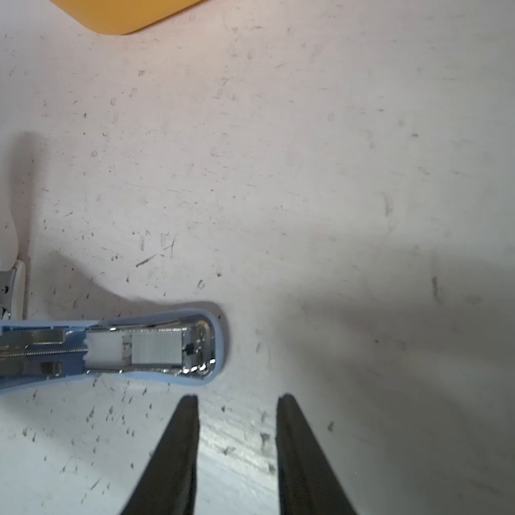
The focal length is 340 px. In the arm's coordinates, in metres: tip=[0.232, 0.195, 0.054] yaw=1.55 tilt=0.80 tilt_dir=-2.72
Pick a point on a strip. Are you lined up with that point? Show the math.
Strip: at (154, 345)
Spot straight below the gripper: (276, 382)
Error right in the image ≈ -0.049 m
Error up in the image ≈ 0.011 m
Image right, in the arm's axes = (cos(yaw), sin(yaw)) = (cos(1.55), sin(1.55)) = (0.021, 1.000)
Image up, in the arm's axes = (-sin(yaw), cos(yaw)) = (-1.000, 0.021)
Move = error right * image right + error up * image up = -0.049 * (0.021, 1.000) + 0.011 * (-1.000, 0.021) = (-0.012, -0.049) m
Target = tip + move = (0.232, 0.195) + (-0.012, -0.049) = (0.220, 0.146) m
Distance to move = sqrt((-0.012)^2 + (-0.049)^2) = 0.050 m
Lined up (within 0.02 m)? 0.050 >= 0.02, so no
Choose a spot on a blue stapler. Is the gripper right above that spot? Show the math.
Blue stapler: at (72, 354)
Spot straight below the gripper: (276, 382)
Error right in the image ≈ -0.084 m
Error up in the image ≈ 0.007 m
Image right, in the arm's axes = (cos(yaw), sin(yaw)) = (cos(1.55), sin(1.55)) = (0.021, 1.000)
Image up, in the arm's axes = (-sin(yaw), cos(yaw)) = (-1.000, 0.021)
Move = error right * image right + error up * image up = -0.084 * (0.021, 1.000) + 0.007 * (-1.000, 0.021) = (-0.009, -0.084) m
Target = tip + move = (0.232, 0.195) + (-0.009, -0.084) = (0.223, 0.111) m
Distance to move = sqrt((-0.009)^2 + (-0.084)^2) = 0.084 m
Lined up (within 0.02 m)? 0.084 >= 0.02, so no
